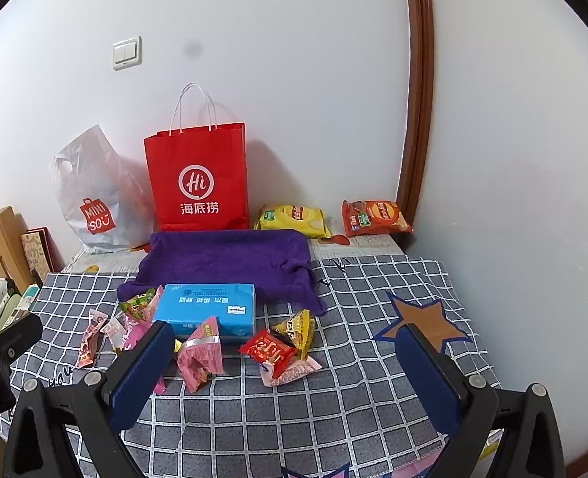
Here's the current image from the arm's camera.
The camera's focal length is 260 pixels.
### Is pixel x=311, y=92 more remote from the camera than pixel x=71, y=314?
Yes

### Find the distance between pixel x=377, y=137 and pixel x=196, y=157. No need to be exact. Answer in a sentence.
Pixel x=377, y=137 and pixel x=196, y=157 sit about 0.49 m from each other.

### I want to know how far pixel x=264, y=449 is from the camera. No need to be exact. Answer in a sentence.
The distance from the camera to pixel x=264, y=449 is 0.23 m.

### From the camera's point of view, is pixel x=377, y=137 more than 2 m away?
No

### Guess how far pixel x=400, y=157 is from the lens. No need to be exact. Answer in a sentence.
Pixel x=400, y=157 lies at roughly 0.72 m from the camera.

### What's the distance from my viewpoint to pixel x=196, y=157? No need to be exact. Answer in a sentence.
From where the picture was taken, pixel x=196, y=157 is about 0.52 m away.

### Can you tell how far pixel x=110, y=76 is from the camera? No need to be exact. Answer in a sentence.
Seen from the camera, pixel x=110, y=76 lies at a depth of 0.47 m.

